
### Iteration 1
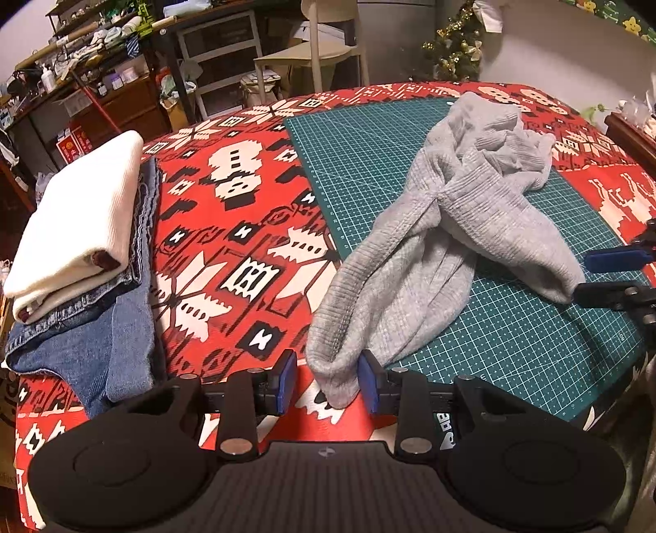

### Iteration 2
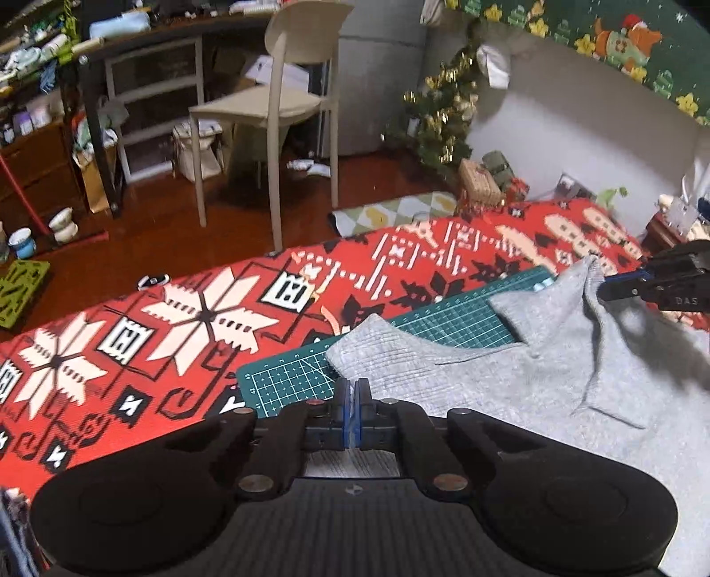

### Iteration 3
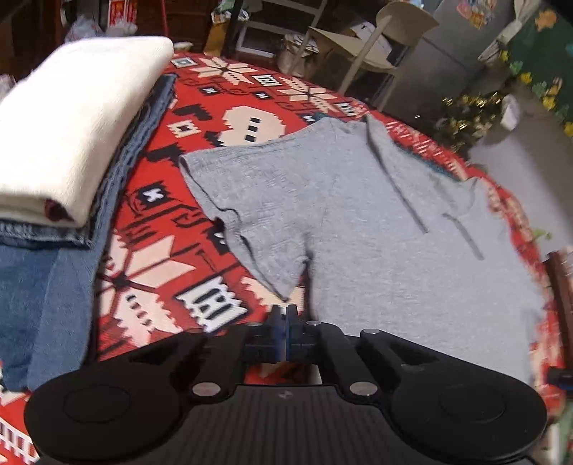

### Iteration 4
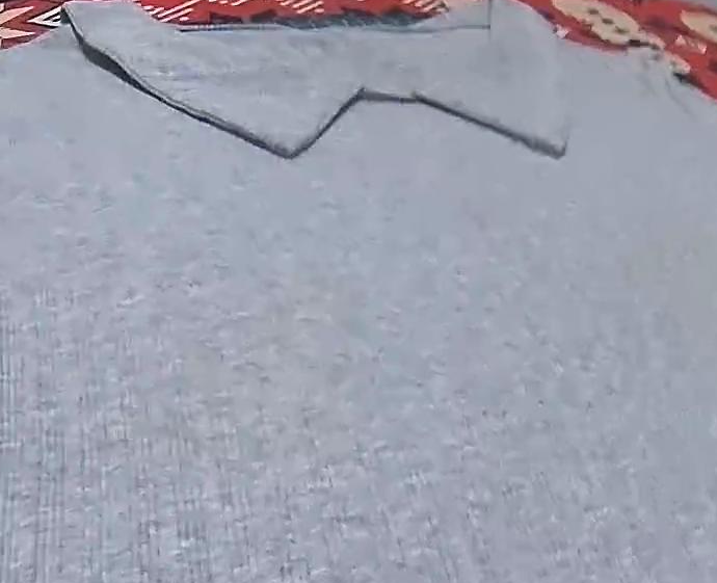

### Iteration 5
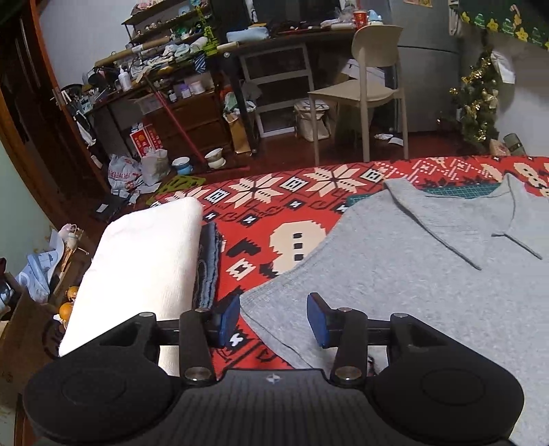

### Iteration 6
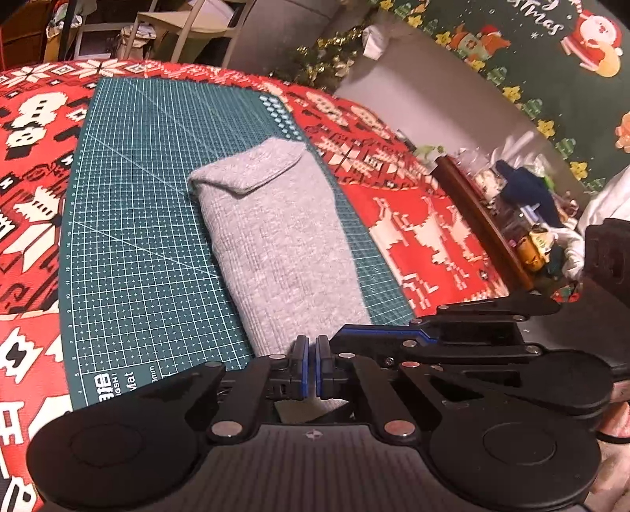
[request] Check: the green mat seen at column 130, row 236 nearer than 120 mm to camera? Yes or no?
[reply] No
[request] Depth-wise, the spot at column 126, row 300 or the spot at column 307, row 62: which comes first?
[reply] spot at column 126, row 300
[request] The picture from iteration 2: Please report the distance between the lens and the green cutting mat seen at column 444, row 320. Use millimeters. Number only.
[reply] 238
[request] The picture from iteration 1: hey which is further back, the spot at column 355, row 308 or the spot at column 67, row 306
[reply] spot at column 67, row 306
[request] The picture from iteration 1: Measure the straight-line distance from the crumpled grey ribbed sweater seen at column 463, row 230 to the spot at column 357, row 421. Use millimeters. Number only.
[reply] 133
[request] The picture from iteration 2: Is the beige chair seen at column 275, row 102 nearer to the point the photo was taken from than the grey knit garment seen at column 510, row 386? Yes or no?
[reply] No
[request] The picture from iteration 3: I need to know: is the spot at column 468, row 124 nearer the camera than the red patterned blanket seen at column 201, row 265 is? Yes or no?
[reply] No
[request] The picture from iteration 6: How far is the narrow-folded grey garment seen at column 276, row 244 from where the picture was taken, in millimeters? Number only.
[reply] 197
